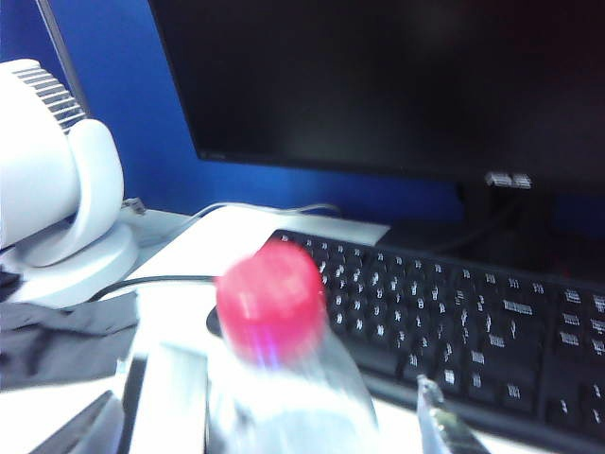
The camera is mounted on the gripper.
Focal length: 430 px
Query: How much distance lies between pixel (133, 327) and pixel (289, 373), point to point, in mm? Leave out the unit.
Result: 364
Query: What's the range from the camera to pixel (503, 133), in mm? Leave out the unit.
Result: 309
Query: Report the depth value at pixel (289, 373). I need it in mm. Leave out the unit.
Result: 119
Query: Less than 68mm between the lens and pixel (321, 428)? Write 1 for yes and 0 for no.
Result: 0
